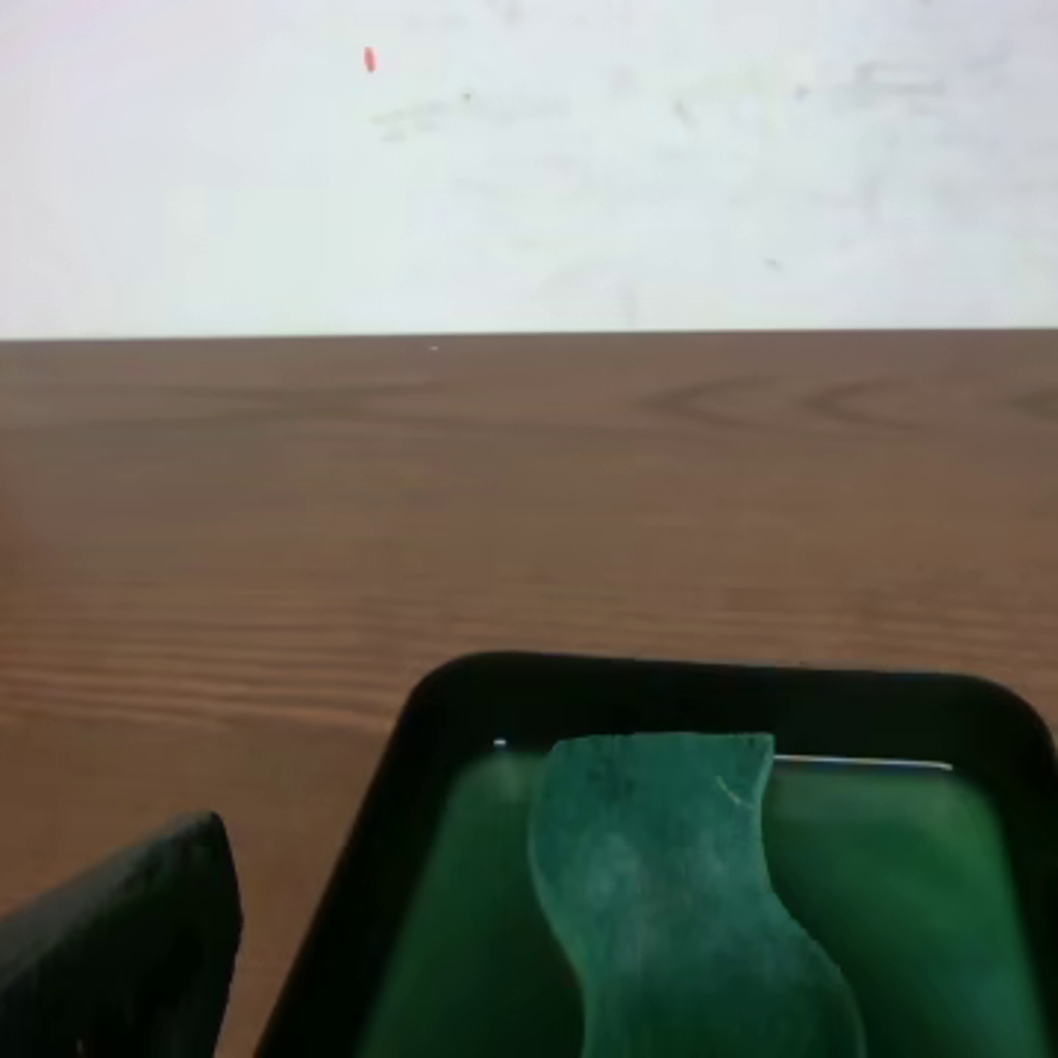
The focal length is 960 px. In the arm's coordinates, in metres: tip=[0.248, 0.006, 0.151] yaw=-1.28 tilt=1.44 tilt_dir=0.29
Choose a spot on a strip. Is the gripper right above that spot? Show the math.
Strip: pixel (665, 883)
Going straight down, the gripper lands: below the image
Offset right in the image ≈ 0.003 m
Offset up in the image ≈ 0.092 m
Image right, in the arm's axes = (cos(yaw), sin(yaw)) = (cos(-1.28), sin(-1.28)) = (0.287, -0.958)
Image up, in the arm's axes = (-sin(yaw), cos(yaw)) = (0.958, 0.287)
Move = offset right × image right + offset up × image up = 0.003 × (0.287, -0.958) + 0.092 × (0.958, 0.287) = (0.089, 0.024) m
Goal = tip + move = (0.248, 0.006) + (0.089, 0.024) = (0.337, 0.030) m
Distance to move = √(0.089² + 0.024²) = 0.092 m
Lined up (within 0.02 m)? 0.092 ≥ 0.02, so no
